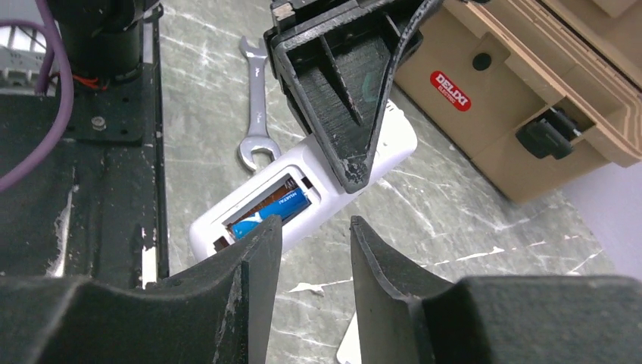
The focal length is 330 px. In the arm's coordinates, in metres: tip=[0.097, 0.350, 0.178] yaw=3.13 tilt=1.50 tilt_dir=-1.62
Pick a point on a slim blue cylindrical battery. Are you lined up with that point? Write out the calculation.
Slim blue cylindrical battery: at (288, 205)
Spot straight below the gripper: (237, 310)
Offset right in the image: about -0.006 m (measured in the arm's xy plane; from this camera angle, the point appears right of the landing spot)
Offset up in the image: about 0.020 m
Image right, in the arm's axes = (cos(yaw), sin(yaw)) = (cos(3.13), sin(3.13)) = (-1.000, 0.012)
Image up, in the arm's axes = (-sin(yaw), cos(yaw)) = (-0.012, -1.000)
Move = offset right * image right + offset up * image up = -0.006 * (-1.000, 0.012) + 0.020 * (-0.012, -1.000) = (0.006, -0.020) m
Goal = tip + move = (0.097, 0.350) + (0.006, -0.020) = (0.103, 0.330) m
Length of the move = sqrt(0.006^2 + (-0.020)^2) = 0.021 m
Lined up (within 0.02 m)? 0.021 >= 0.02, so no
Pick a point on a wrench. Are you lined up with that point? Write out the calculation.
Wrench: at (257, 142)
Spot straight below the gripper: (237, 310)
Offset right in the image: about -0.008 m (measured in the arm's xy plane; from this camera angle, the point appears right of the landing spot)
Offset up in the image: about 0.179 m
Image right, in the arm's axes = (cos(yaw), sin(yaw)) = (cos(3.13), sin(3.13)) = (-1.000, 0.012)
Image up, in the arm's axes = (-sin(yaw), cos(yaw)) = (-0.012, -1.000)
Move = offset right * image right + offset up * image up = -0.008 * (-1.000, 0.012) + 0.179 * (-0.012, -1.000) = (0.006, -0.179) m
Goal = tip + move = (0.097, 0.350) + (0.006, -0.179) = (0.103, 0.171) m
Length of the move = sqrt(0.006^2 + (-0.179)^2) = 0.179 m
Lined up (within 0.02 m)? 0.179 >= 0.02, so no
